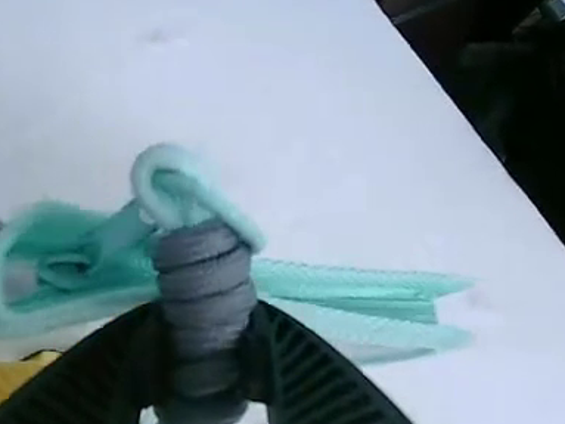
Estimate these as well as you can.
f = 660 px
Find the depth of the counter at [192, 33].
A) 37.4 inches
B) 17.8 inches
Answer: B
how far away is the spot at pixel [155, 110] from the counter at [192, 33]
A) 5.8 inches
B) 2.9 inches
Answer: B
What's the distance from my viewpoint to the spot at pixel [183, 76]?
A) 11.9 inches
B) 17.0 inches
Answer: B
Find the depth of the spot at pixel [558, 271].
A) 13.4 inches
B) 9.4 inches
C) 19.0 inches
D) 26.9 inches
Answer: C
which is deeper the spot at pixel [530, 302] or the spot at pixel [430, 386]
A) the spot at pixel [530, 302]
B) the spot at pixel [430, 386]
Answer: A
How much distance separates the camera from the spot at pixel [155, 110]?
A) 102.9 inches
B) 16.2 inches
C) 30.0 inches
D) 55.5 inches
Answer: B
From the camera, how far is the spot at pixel [202, 50]?
A) 10.5 inches
B) 17.6 inches
Answer: B
From this vantage point, how far off is the spot at pixel [404, 362]?
A) 15.8 inches
B) 24.3 inches
C) 57.9 inches
D) 37.5 inches
Answer: A
